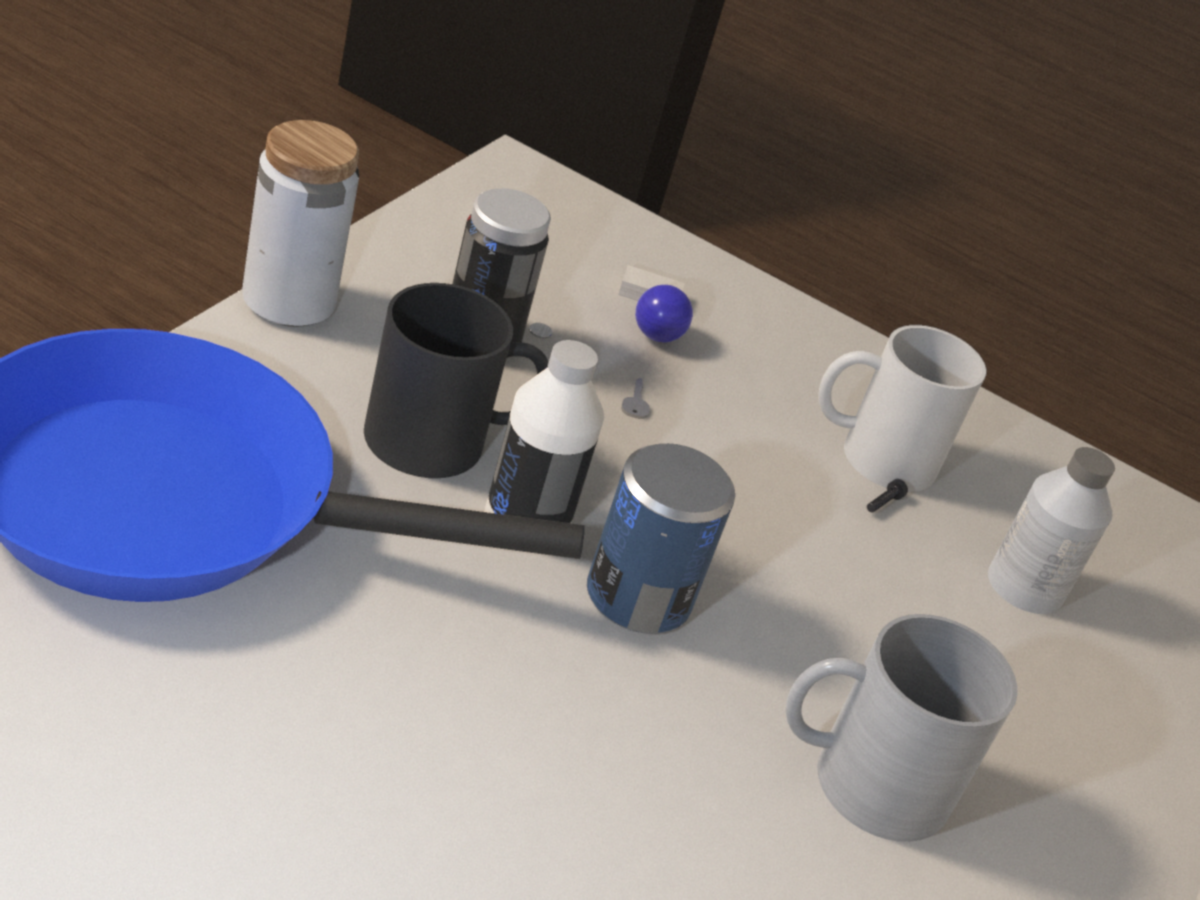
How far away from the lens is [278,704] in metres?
1.02

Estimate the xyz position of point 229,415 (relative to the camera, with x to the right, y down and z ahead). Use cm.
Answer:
(-25.6, -2.4, 119.5)

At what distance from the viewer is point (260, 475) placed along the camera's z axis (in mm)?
1165

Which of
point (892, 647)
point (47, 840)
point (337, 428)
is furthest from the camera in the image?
point (337, 428)

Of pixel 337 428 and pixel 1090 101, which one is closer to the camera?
pixel 337 428

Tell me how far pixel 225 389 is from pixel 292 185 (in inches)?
6.05

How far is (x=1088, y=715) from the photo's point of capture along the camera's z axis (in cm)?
118.7

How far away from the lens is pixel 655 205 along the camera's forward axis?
2.73m

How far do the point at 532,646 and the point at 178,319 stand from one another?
1303mm

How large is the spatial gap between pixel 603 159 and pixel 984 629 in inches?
60.60

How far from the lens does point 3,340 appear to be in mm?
2156

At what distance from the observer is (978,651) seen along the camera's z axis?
1058 mm

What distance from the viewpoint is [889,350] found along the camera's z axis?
1288 mm

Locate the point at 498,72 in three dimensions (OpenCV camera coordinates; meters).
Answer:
(-0.156, -0.581, 2.658)

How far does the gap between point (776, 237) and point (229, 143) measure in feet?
2.88

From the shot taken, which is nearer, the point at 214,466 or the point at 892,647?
the point at 892,647

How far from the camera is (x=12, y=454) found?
3.685ft
